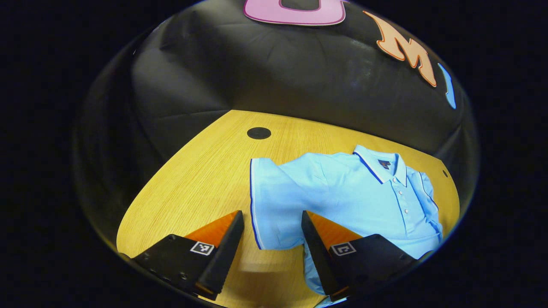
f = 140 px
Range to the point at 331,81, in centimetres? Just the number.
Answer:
28.4
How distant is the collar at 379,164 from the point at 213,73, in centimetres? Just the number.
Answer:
51.0
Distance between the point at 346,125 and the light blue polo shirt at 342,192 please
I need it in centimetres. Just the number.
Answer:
26.6
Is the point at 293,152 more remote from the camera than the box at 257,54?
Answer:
no box in view
